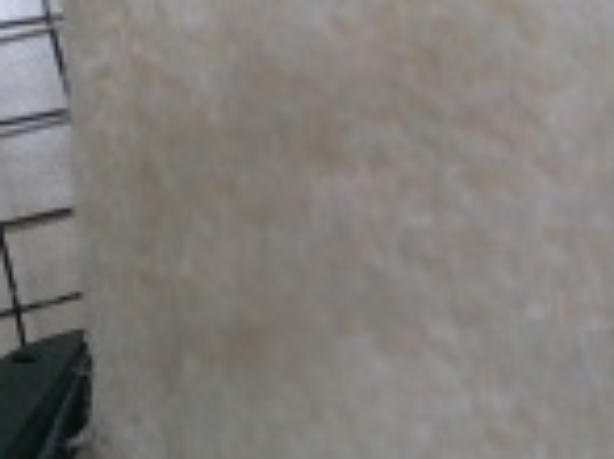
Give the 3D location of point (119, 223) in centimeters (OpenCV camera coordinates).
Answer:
(-1.2, 0.0, 5.6)

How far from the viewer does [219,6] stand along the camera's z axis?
0.050 metres

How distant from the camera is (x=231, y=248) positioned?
2.08 inches

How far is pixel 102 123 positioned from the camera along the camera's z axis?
0.055m

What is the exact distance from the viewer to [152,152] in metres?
0.054

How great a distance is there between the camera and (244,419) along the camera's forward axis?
0.055 meters

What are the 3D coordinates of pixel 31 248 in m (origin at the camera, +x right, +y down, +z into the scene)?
(-0.040, 0.003, 0.131)

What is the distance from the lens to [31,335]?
0.132 m

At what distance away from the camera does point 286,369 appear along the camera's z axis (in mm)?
54

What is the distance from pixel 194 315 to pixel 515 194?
2.0 centimetres

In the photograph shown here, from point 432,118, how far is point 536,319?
0.012 metres

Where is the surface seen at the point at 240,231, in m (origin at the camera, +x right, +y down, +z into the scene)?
(-0.004, 0.000, 0.052)

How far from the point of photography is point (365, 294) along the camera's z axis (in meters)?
0.051

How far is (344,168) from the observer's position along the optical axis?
49 mm
